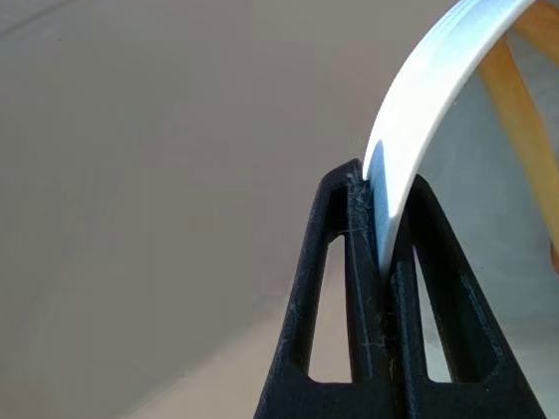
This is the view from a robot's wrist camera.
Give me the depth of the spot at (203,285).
349 mm.

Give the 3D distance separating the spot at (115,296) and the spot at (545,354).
235 mm.

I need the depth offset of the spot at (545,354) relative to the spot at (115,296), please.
-165 mm.

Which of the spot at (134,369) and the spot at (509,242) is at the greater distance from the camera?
The spot at (134,369).

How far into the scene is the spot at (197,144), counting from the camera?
374 mm.

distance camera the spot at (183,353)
340 mm.

